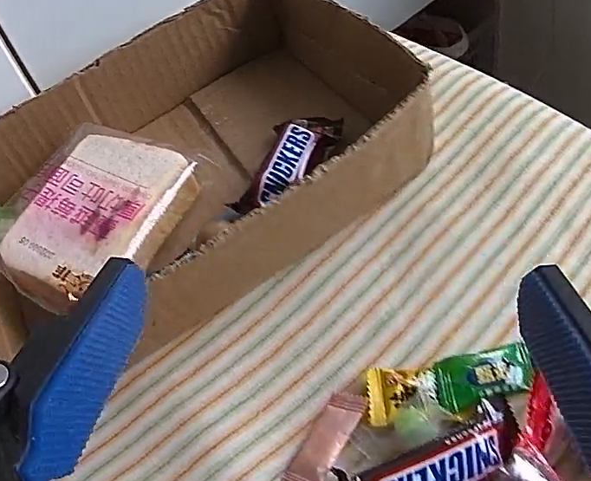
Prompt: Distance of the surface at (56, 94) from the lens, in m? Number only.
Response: 0.304

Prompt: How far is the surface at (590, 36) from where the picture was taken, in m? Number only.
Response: 0.592

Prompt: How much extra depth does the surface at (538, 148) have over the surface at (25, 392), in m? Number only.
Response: 0.195

